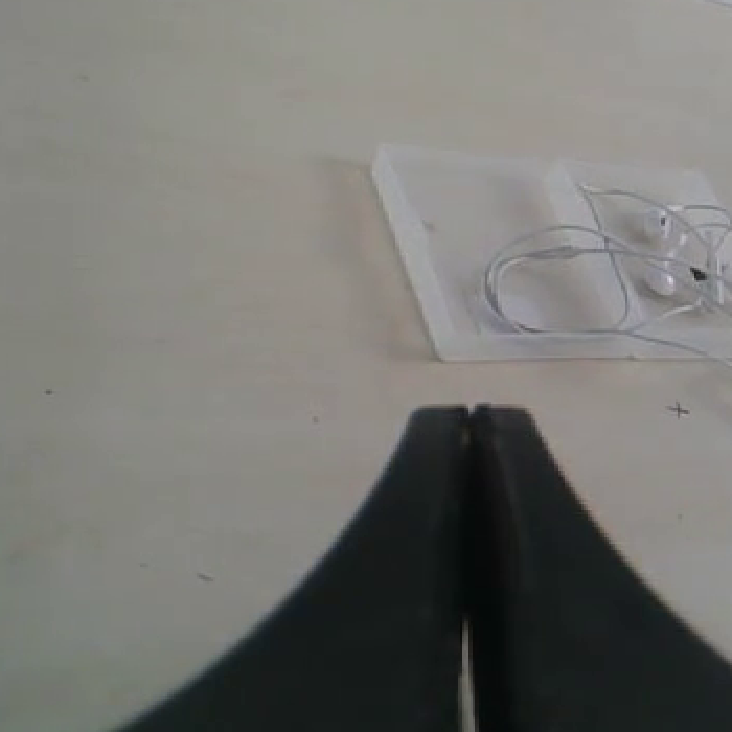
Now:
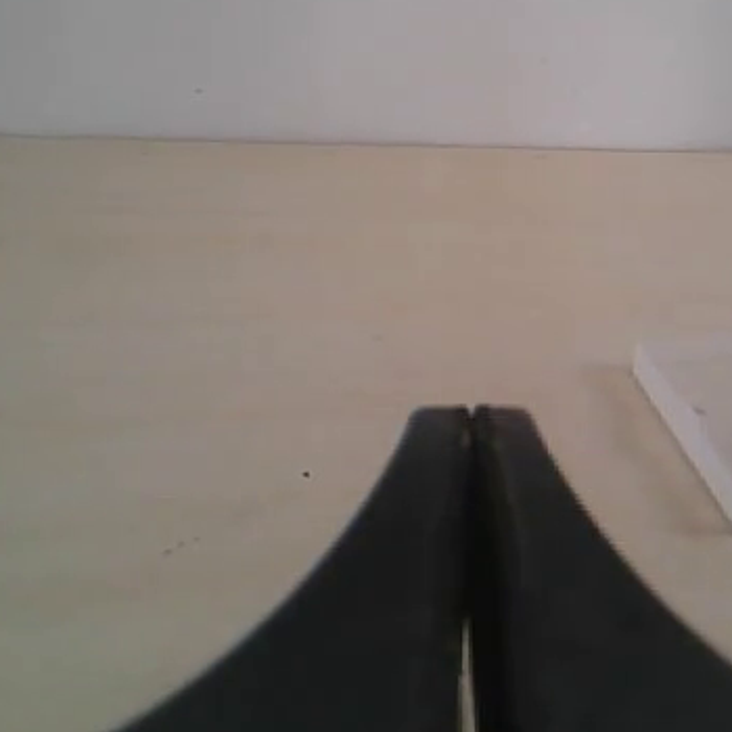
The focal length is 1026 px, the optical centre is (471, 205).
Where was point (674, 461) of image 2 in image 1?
[393, 277]
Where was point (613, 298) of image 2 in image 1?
[368, 89]
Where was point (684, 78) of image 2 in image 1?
out of view
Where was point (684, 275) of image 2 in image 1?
[448, 79]
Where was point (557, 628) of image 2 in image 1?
on the gripper
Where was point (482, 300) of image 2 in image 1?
[221, 62]
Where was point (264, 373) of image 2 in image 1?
out of view
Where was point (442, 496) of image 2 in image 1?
on the gripper
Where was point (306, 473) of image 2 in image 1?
out of view
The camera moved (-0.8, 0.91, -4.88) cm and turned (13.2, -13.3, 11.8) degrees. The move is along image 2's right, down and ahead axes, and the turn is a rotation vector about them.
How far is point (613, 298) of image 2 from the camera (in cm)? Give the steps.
Match in image 1: (368, 89)
Lens distortion: small
Without the rotation = (368, 89) rotated by (-13.2, 13.3, -11.8) degrees = (610, 325)
Shift in y = 325 - 298 = 27 px
Pixels from centre = 325 - 205 = 120 px
Depth = (focal length * move down - pixels from centre * move ahead) / shift = (1026 * 0.91 - 120 * (-4.88)) / 27 = (933.66 - (-585.6)) / 27 = 1519.26 / 27 = 56.3 cm
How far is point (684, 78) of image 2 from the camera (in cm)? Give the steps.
Match in image 1: out of view, so can't triangulate
Estimated depth ~ 71.0 cm
